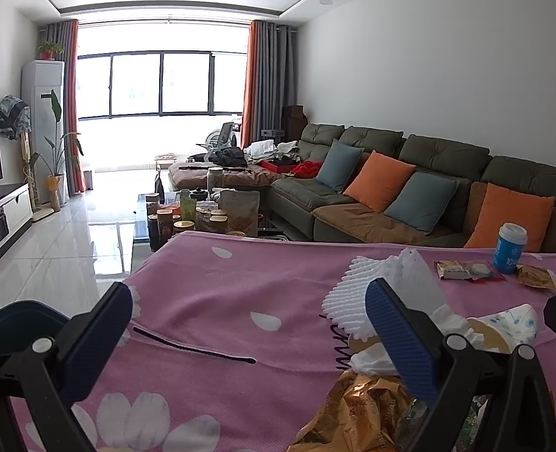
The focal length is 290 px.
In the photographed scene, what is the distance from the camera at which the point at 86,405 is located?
14.9 cm

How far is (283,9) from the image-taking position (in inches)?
109.22

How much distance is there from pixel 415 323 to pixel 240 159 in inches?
113.51

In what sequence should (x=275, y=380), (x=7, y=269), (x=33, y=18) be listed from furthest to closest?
(x=33, y=18), (x=7, y=269), (x=275, y=380)

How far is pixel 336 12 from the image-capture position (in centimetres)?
247.9

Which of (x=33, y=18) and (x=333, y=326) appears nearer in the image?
(x=333, y=326)

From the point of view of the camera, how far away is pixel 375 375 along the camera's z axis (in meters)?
0.17

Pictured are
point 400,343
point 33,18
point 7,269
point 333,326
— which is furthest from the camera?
point 33,18

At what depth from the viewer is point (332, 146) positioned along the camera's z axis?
2357mm

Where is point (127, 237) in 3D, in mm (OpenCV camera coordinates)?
(-1174, 110, 2055)

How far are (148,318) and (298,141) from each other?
3052mm

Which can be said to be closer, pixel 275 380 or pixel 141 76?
pixel 275 380

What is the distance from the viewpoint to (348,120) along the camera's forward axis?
2.65m

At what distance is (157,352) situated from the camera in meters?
0.22

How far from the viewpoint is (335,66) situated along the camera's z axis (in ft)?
8.82

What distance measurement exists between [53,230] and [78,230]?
0.26 meters

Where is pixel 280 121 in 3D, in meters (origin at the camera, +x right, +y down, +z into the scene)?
(0.051, -1.334, 3.557)

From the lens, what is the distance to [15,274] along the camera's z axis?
4.125 feet

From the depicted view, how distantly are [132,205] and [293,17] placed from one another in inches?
116.77

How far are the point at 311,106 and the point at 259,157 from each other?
997 millimetres

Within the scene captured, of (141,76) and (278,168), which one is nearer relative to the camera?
(278,168)

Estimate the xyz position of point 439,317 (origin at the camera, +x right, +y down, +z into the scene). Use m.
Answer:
(0.145, 0.083, 0.219)

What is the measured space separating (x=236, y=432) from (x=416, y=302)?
0.18m
